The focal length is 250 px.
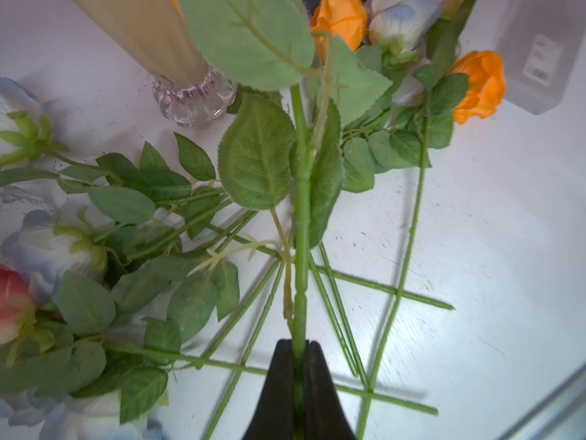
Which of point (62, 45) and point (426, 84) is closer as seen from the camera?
point (426, 84)

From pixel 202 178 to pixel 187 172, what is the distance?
0.01 metres

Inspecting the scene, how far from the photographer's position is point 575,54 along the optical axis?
0.877 feet

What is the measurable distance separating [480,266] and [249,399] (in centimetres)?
26.8

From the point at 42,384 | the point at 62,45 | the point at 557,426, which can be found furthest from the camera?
the point at 62,45

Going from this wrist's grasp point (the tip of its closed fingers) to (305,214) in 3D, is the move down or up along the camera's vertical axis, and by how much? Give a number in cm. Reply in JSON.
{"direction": "up", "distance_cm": 5.1}

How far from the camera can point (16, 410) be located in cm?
18.7

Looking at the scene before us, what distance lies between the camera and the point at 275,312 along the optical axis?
0.25m

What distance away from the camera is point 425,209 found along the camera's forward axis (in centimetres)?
26.7

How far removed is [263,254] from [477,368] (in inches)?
9.51

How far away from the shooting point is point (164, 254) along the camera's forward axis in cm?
24.5

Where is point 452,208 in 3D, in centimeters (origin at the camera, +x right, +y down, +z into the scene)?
(17.6, -1.2, 26.8)

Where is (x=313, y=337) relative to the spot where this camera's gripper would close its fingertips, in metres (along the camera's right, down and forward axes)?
(0.019, 0.061, 0.150)

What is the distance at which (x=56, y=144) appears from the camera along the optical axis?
0.26 m

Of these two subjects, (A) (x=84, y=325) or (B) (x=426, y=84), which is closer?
(A) (x=84, y=325)

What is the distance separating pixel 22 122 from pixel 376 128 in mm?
335

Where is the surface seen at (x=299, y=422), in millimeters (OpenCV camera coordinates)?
(2, 53, 69)

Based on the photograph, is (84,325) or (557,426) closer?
(84,325)

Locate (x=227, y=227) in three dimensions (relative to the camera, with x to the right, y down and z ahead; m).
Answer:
(-0.068, 0.007, 0.258)

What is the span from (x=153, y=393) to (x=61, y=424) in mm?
61

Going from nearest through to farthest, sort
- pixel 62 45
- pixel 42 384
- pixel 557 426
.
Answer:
pixel 42 384
pixel 557 426
pixel 62 45

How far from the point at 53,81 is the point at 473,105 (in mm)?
460

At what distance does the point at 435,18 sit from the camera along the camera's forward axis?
243 millimetres

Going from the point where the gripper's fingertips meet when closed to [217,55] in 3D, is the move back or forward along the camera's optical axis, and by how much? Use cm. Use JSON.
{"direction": "back", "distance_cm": 2.2}

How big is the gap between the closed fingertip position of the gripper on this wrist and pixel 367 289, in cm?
17.6

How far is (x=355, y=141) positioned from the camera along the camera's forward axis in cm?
24.8

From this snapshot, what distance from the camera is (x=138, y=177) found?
242mm
